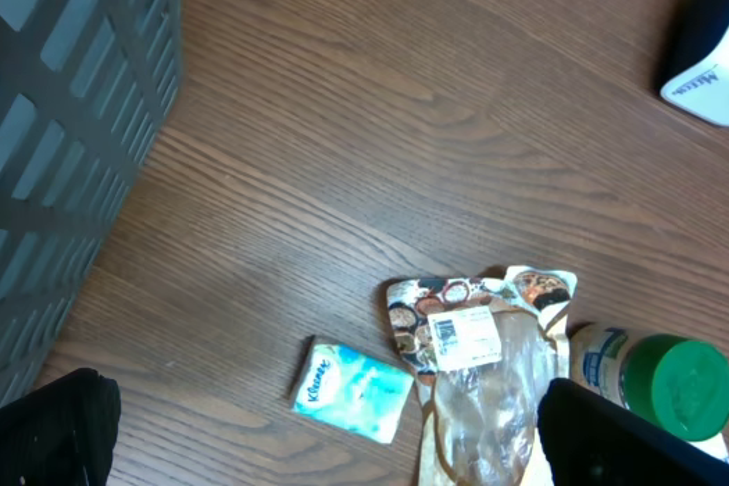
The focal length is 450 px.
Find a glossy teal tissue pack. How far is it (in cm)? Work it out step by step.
Location: (352, 389)
Opposite edges: (302, 372), (401, 408)
Size in pixels = √((401 - 302)² + (408 - 372)²) = 105 px
Actual size ≈ 7.5 cm
Depth = focal length × actual size / size in pixels = 450 × 7.5 / 105 = 32.1 cm
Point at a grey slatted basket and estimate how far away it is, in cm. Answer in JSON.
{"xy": [31, 70], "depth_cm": 11.9}
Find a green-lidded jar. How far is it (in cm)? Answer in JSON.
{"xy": [663, 374], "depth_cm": 28.9}
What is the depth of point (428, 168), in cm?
36.1
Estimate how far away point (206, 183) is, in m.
0.331
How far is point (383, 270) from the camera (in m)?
0.349
